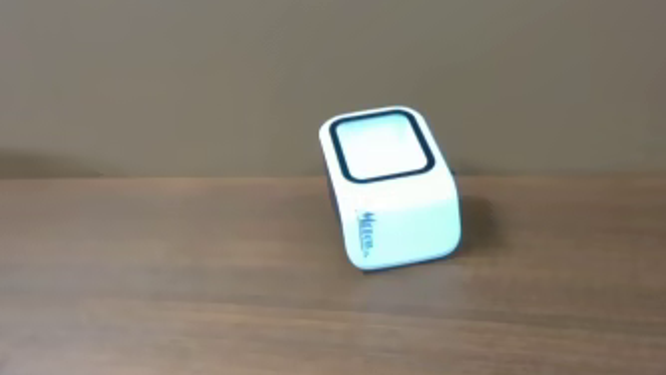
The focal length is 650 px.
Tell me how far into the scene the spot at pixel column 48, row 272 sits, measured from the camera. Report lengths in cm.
55.0 cm
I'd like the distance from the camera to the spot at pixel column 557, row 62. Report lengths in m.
0.564 m
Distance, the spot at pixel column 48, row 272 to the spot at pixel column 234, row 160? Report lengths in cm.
22.5 cm
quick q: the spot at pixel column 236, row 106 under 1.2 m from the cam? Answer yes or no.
Yes
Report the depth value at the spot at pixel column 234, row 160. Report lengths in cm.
69.5 cm
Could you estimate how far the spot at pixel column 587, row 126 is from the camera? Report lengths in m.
0.582 m
